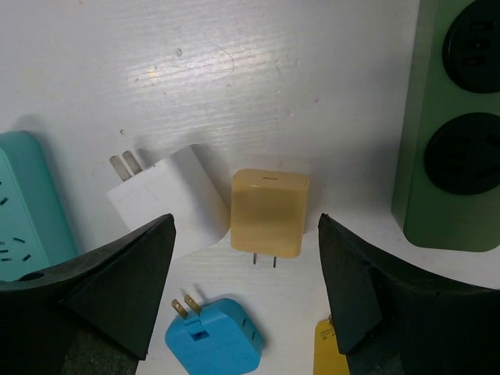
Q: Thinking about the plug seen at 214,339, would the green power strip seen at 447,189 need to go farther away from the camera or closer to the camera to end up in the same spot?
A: Farther.
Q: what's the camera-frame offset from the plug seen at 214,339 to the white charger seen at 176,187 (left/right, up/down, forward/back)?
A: 14 millimetres to the left, 110 millimetres up, 51 millimetres back.
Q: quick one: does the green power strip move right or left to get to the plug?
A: Left.
